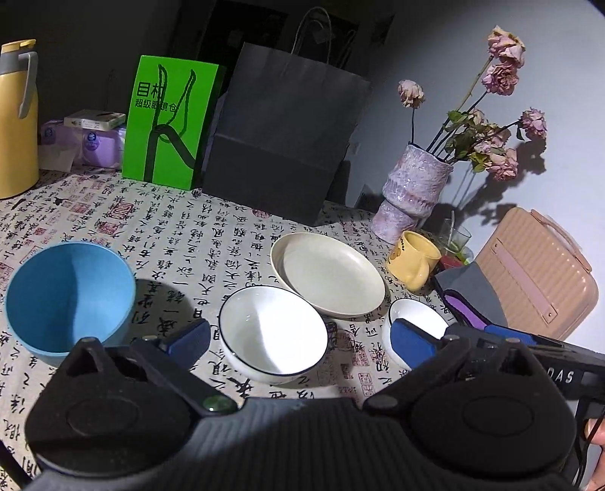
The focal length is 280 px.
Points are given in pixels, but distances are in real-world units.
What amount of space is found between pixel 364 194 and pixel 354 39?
213.0 centimetres

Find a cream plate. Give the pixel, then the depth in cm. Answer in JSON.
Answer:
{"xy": [328, 274], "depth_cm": 49.3}

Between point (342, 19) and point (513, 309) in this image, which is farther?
point (342, 19)

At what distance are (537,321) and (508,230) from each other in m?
0.233

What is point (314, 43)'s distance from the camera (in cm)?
244.0

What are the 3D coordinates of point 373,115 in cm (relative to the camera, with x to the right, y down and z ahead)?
(50.6, -95.5, 177.3)

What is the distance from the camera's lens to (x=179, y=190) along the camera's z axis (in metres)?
0.564

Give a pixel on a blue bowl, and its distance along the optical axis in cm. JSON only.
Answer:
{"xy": [70, 298], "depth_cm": 25.4}

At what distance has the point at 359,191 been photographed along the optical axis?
1757mm

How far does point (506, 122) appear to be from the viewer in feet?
2.273

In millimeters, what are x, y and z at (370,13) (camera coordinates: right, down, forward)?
(710, -2438, 2060)

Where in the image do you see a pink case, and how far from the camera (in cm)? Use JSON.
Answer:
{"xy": [536, 272], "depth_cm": 44.8}

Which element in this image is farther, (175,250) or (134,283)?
(175,250)

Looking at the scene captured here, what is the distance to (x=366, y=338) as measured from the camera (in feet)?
1.301

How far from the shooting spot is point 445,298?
51.4 cm

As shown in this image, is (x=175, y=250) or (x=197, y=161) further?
(x=197, y=161)

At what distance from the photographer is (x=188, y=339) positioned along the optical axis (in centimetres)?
11.4

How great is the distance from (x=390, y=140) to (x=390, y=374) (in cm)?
146.5

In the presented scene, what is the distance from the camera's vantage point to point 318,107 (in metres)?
0.488

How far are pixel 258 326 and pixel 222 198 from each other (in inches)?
13.71
